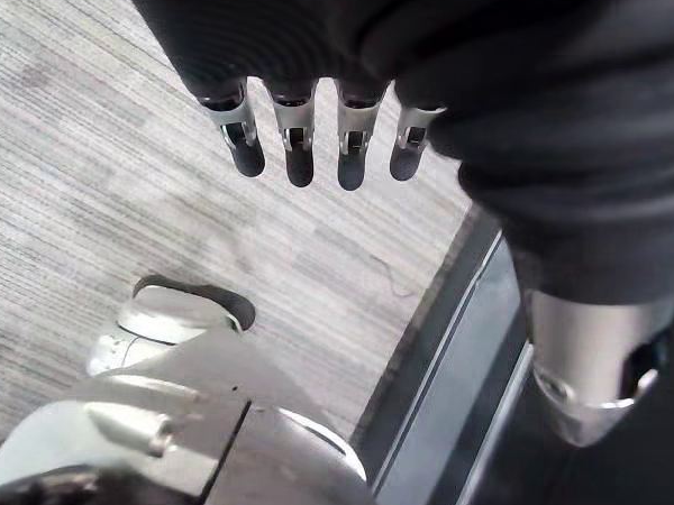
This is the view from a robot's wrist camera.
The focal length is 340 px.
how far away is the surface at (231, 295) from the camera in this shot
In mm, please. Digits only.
548

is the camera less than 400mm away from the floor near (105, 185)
no

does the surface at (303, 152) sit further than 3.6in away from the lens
yes

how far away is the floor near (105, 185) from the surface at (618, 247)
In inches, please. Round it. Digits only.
23

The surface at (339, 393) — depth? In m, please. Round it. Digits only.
0.60

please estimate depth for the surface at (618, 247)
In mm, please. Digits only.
59

